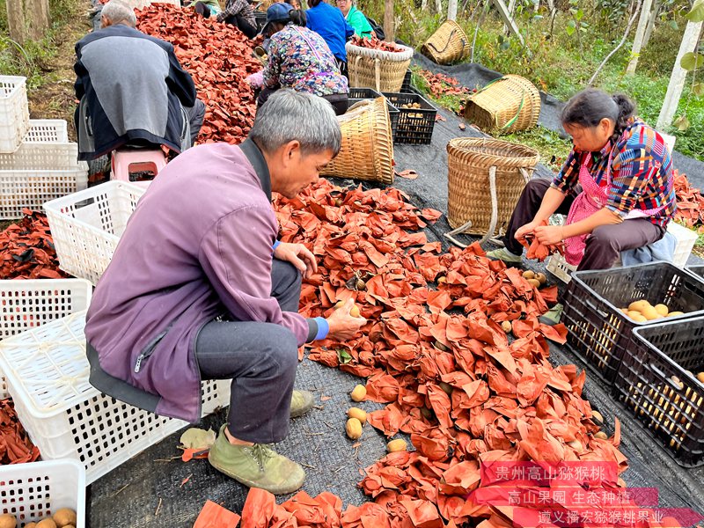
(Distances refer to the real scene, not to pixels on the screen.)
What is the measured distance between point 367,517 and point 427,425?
491 millimetres

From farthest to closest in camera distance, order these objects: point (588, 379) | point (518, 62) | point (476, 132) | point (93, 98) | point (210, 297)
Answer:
point (518, 62) > point (476, 132) > point (93, 98) > point (588, 379) > point (210, 297)

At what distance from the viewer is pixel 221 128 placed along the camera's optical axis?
472cm

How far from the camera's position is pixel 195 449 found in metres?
1.96

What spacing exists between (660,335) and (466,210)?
4.97 feet

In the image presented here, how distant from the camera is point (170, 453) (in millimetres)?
1959

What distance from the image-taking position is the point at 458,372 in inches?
88.6

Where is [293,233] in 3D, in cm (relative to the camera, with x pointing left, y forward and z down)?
(34, 314, -17)

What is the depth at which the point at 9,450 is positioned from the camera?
1.93 m

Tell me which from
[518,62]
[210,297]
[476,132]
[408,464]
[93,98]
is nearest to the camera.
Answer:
[210,297]

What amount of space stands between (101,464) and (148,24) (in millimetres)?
7099

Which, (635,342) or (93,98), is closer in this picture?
(635,342)

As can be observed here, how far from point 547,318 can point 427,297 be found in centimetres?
63

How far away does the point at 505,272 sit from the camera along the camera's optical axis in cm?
304

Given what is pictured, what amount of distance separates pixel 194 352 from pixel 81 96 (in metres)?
2.42

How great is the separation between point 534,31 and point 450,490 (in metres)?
10.6

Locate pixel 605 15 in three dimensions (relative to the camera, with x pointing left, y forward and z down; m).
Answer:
(-5.47, 11.79, -5.35)

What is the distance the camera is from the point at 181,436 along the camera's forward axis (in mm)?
1992

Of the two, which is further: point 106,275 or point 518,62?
point 518,62

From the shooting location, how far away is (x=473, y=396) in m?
2.13

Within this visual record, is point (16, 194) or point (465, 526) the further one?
point (16, 194)

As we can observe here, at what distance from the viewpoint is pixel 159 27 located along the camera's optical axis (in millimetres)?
7242

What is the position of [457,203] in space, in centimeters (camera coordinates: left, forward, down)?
(-70, 365, -40)
